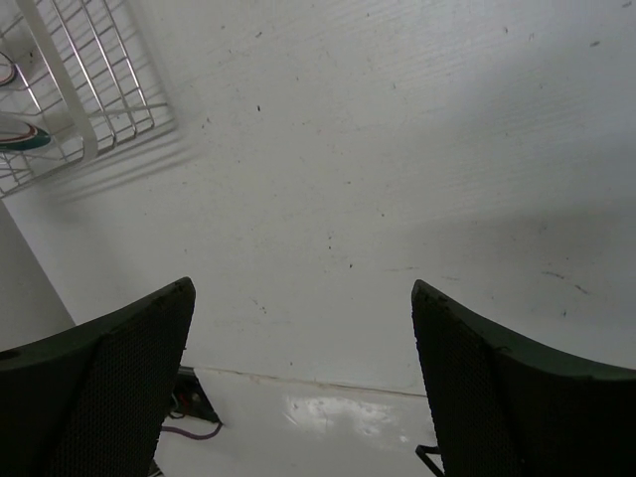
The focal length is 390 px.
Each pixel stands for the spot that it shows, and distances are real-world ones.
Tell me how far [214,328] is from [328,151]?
1.099 feet

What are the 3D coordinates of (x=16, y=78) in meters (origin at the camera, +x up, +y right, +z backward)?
(0.229, -0.416, -0.530)

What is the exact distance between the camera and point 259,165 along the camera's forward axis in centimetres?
39.5

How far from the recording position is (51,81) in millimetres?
498

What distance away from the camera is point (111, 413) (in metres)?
0.09

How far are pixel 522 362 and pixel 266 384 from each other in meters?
0.52

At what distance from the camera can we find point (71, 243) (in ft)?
2.18

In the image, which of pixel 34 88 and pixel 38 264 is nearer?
pixel 34 88

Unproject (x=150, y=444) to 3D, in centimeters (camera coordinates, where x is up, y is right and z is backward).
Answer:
(-5.8, -4.8, -11.1)

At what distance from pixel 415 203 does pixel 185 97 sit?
0.26 m

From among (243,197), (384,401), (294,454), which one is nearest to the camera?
(243,197)

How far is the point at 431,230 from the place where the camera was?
335mm

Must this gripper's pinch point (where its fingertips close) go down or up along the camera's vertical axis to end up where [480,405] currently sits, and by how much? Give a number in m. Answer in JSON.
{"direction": "down", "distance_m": 0.019}

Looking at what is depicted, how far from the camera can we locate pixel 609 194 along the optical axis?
0.26 metres

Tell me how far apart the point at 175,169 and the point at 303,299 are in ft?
0.70

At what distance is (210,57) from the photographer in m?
0.37

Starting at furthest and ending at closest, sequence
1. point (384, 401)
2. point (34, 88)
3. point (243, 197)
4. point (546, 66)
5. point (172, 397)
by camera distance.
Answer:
point (172, 397) > point (34, 88) > point (384, 401) > point (243, 197) > point (546, 66)

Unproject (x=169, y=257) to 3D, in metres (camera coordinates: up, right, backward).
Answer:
(-0.019, -0.207, -0.539)

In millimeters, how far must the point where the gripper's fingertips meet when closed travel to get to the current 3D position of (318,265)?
265

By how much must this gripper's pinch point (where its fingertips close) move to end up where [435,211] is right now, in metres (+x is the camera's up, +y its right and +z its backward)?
(0.044, 0.105, -0.176)

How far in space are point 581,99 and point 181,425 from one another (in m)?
0.81

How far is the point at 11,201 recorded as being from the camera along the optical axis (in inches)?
27.70

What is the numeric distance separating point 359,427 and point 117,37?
0.53 metres

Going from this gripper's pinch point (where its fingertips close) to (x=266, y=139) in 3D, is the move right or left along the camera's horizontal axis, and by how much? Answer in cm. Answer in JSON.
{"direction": "left", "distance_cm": 4.3}

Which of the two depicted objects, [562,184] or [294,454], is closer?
[562,184]

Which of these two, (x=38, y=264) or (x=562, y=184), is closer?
(x=562, y=184)

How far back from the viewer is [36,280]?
82.2 centimetres
